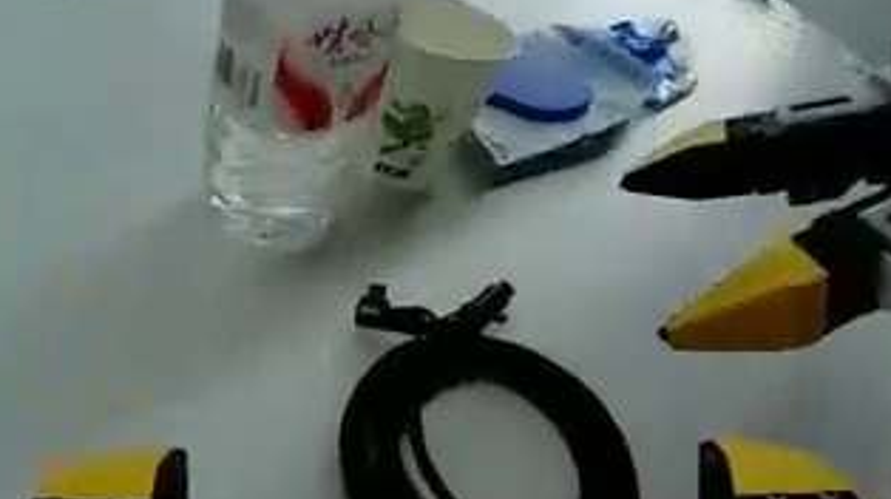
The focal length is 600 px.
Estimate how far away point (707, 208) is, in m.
0.378
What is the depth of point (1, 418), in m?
0.135
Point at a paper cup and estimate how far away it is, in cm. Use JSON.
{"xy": [415, 103], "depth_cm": 23.9}
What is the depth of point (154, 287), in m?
0.195
